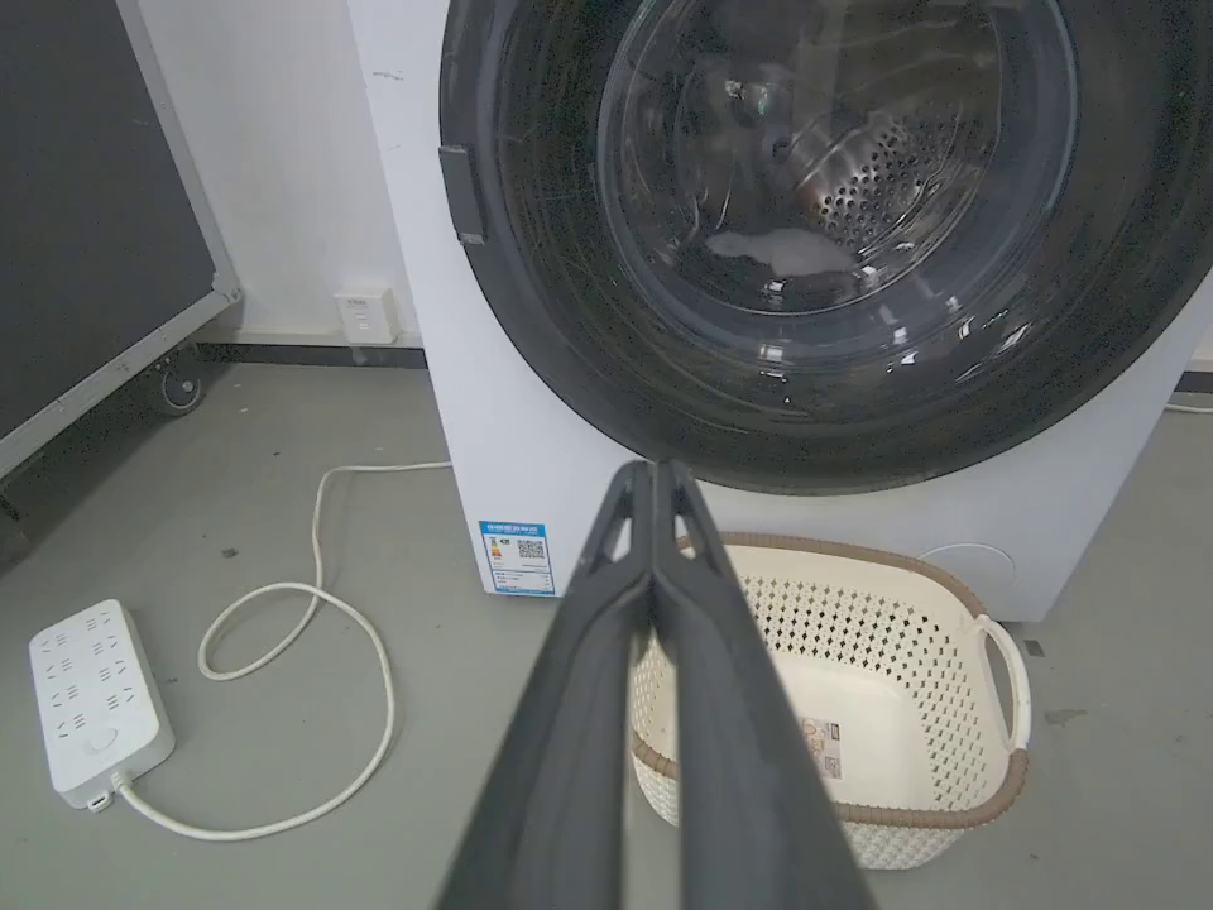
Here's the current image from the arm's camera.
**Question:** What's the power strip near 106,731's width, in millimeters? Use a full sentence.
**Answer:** The true width of the power strip near 106,731 is 109 millimeters.

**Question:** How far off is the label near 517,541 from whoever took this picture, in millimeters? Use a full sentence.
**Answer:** Measured from the camera, the label near 517,541 is 642 millimeters away.

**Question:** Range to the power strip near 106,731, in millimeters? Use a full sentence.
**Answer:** From where the picture was taken, the power strip near 106,731 is about 569 millimeters away.

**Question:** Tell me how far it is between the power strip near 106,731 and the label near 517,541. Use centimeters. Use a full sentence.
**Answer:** Between the power strip near 106,731 and the label near 517,541, the distance is 42.8 centimeters.

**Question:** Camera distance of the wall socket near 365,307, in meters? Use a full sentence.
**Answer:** The estimated depth of the wall socket near 365,307 from the camera is 1.112 meters.

